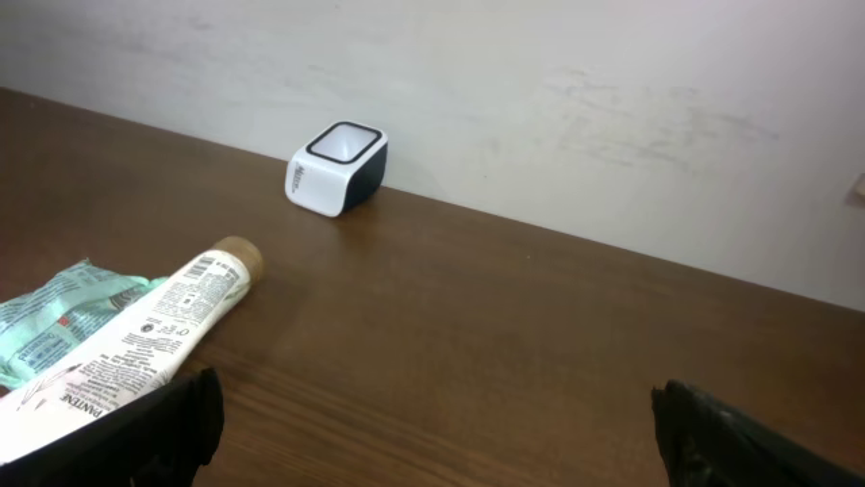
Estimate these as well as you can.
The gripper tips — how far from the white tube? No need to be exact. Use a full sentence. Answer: The white tube sits 25 cm from the gripper's fingertips.
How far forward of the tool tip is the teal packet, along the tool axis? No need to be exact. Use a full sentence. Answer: Along the tool axis, the teal packet sits beyond the tool tip by 15 cm.
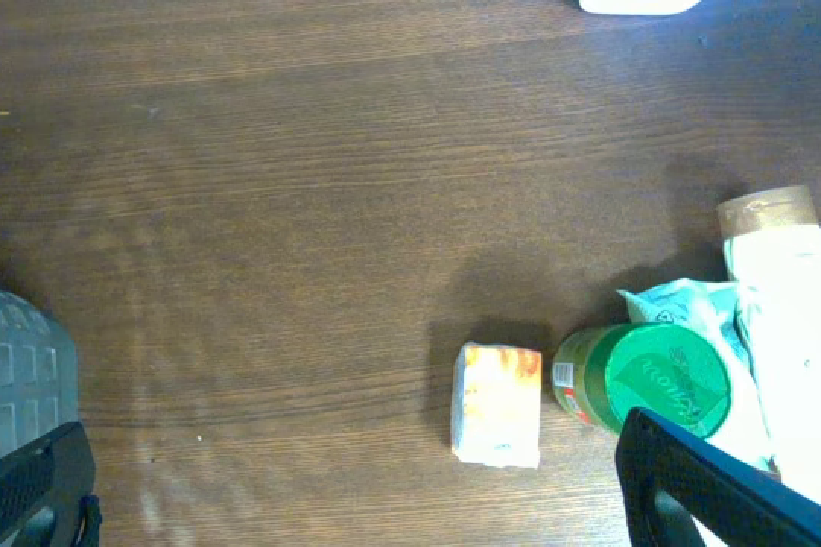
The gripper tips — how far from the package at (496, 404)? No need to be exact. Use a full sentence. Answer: The package at (496, 404) sits 25 cm from the gripper's fingertips.
